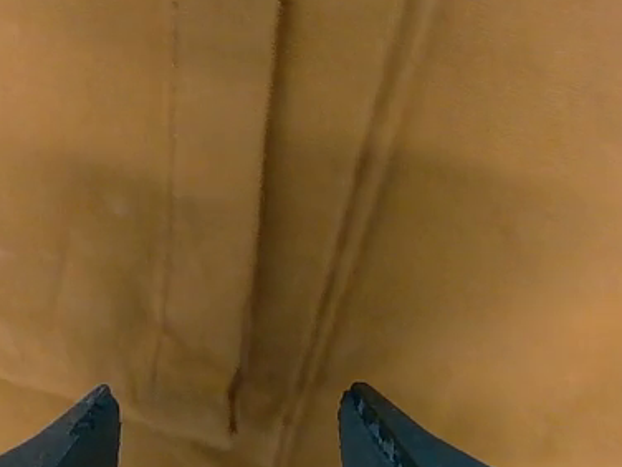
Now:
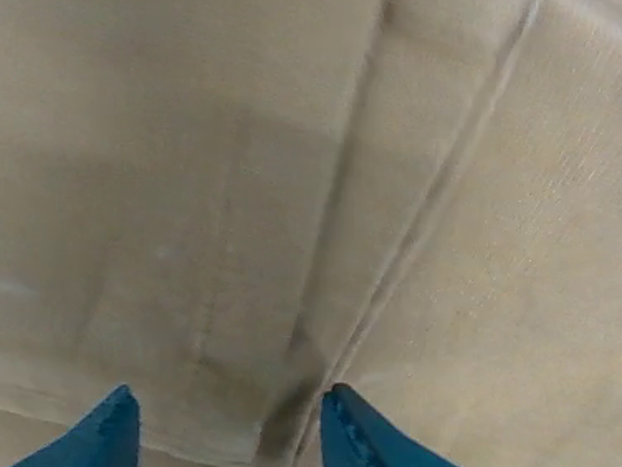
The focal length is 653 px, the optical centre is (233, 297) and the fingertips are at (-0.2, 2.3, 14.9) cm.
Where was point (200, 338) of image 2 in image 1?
[160, 301]
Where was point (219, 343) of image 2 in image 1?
[178, 306]
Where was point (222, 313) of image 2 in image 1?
[178, 274]
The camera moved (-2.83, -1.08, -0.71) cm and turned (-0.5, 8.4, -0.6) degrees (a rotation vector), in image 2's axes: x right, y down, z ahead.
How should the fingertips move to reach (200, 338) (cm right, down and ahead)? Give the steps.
In image 1: (160, 301)
Lens distortion: small
With the camera's turn undone = (160, 301) rotated by (0.5, -8.4, 0.6) degrees = (61, 294)
Disparity in x = 61 − 200 = -139 px
Pixels from centre = 61 − 233 = -172 px
Depth = (focal length × move right − pixels from centre × move ahead) ÷ disparity = (653 × (-2.83) − (-172) × (-0.71)) ÷ (-139) = (-1847.99 − 122.12) ÷ (-139) = -1970.11 ÷ (-139) = 14.2 cm
Right of the camera = (x − centre x) × depth ÷ focal length = (200 − 233) × 14.2 ÷ 653 = -0.7 cm
Down from the camera = (y − centre y) × depth ÷ focal length = (338 − 297) × 14.2 ÷ 653 = 0.9 cm
From the fingertips = (right, down, depth) − fingertips = (-0.7, 0.9, 14.2) − (-0.2, 2.3, 14.9) = (-0.5, -1.4, -0.7) cm
Between the fingers? maybe
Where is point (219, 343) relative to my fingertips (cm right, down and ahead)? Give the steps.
In image 1: (178, 306)
Lens distortion: small
With the camera's turn undone = (178, 306) rotated by (0.5, -8.4, 0.6) degrees = (80, 299)
Disparity in x = 80 − 219 = -139 px
Pixels from centre = 80 − 233 = -153 px
Depth = (focal length × move right − pixels from centre × move ahead) ÷ disparity = (653 × (-2.83) − (-153) × (-0.71)) ÷ (-139) = (-1847.99 − 108.63) ÷ (-139) = -1956.62 ÷ (-139) = 14.1 cm
Right of the camera = (x − centre x) × depth ÷ focal length = (219 − 233) × 14.1 ÷ 653 = -0.3 cm
Down from the camera = (y − centre y) × depth ÷ focal length = (343 − 297) × 14.1 ÷ 653 = 1.0 cm
From the fingertips = (right, down, depth) − fingertips = (-0.3, 1.0, 14.1) − (-0.2, 2.3, 14.9) = (-0.1, -1.3, -0.8) cm
Between the fingers? maybe
